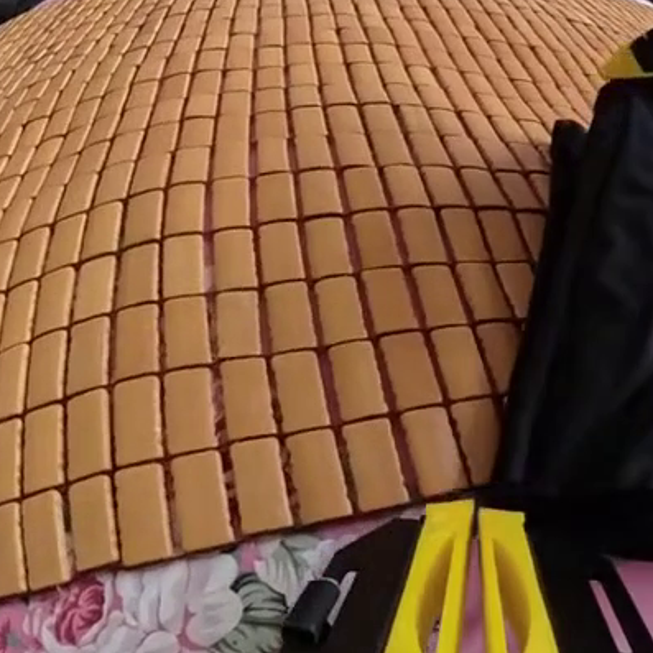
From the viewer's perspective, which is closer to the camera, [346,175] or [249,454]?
[249,454]

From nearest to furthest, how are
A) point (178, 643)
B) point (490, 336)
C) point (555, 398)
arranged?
point (178, 643) < point (555, 398) < point (490, 336)

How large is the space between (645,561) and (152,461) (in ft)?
0.811

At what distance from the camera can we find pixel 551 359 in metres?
0.213

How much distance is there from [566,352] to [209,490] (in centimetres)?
18.0

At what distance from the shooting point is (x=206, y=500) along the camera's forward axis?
19.4 cm

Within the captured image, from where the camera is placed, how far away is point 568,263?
23.6 centimetres

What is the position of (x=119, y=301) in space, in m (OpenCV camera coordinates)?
(-0.113, -0.020, 0.257)

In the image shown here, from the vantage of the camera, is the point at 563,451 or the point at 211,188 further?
the point at 211,188

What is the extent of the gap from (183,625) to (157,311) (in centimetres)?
15.4

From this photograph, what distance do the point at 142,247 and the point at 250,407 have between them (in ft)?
0.413

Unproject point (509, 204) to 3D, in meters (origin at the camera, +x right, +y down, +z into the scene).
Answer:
(0.114, -0.087, 0.301)

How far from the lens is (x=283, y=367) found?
233 mm

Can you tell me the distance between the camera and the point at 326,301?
254mm

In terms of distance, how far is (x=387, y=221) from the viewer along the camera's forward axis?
284mm

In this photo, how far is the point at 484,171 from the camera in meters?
0.319

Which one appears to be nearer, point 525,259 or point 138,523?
point 138,523

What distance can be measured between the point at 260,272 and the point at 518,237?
0.155 meters

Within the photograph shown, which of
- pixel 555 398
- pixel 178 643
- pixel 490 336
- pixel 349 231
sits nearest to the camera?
pixel 178 643

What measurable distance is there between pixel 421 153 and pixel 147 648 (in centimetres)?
32.9

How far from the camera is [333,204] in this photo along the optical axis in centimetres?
29.2

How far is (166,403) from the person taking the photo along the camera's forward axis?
0.725ft

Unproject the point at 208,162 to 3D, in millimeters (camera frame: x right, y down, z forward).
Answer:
(-83, -113, 321)
